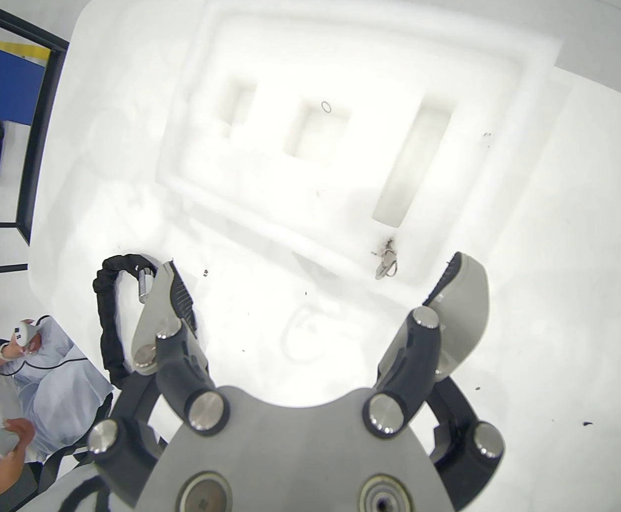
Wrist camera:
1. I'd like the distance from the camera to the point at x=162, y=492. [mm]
46mm.
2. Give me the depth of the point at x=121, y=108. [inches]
12.4in.
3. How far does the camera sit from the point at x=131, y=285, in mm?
344mm.
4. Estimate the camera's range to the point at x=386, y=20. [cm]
16.2cm.
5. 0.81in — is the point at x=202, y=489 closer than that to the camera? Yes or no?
No.
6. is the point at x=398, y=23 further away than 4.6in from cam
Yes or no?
Yes.
